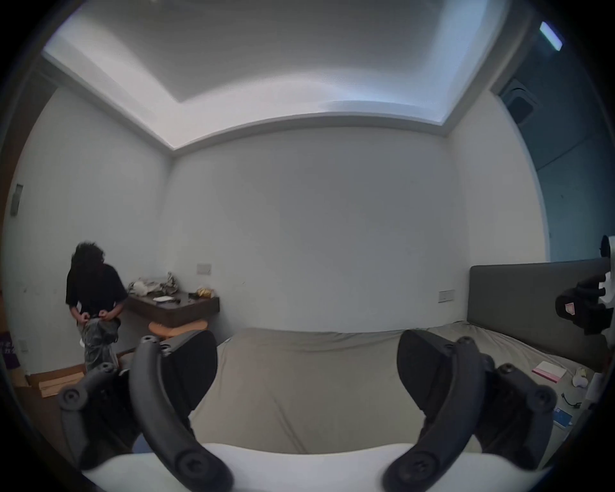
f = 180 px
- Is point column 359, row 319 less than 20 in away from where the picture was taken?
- no
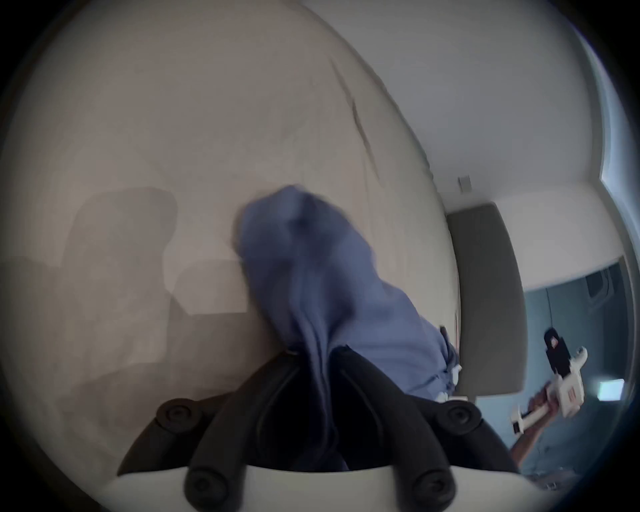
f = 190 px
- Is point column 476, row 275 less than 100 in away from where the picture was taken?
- yes
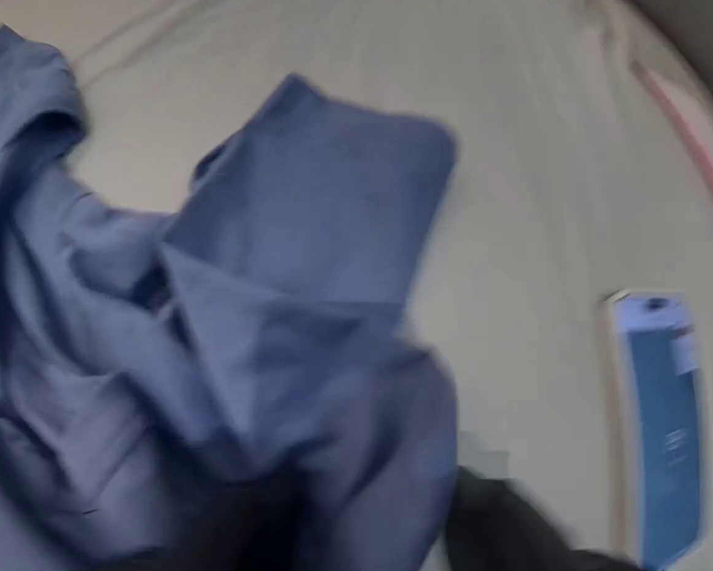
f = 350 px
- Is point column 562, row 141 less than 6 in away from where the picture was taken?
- no
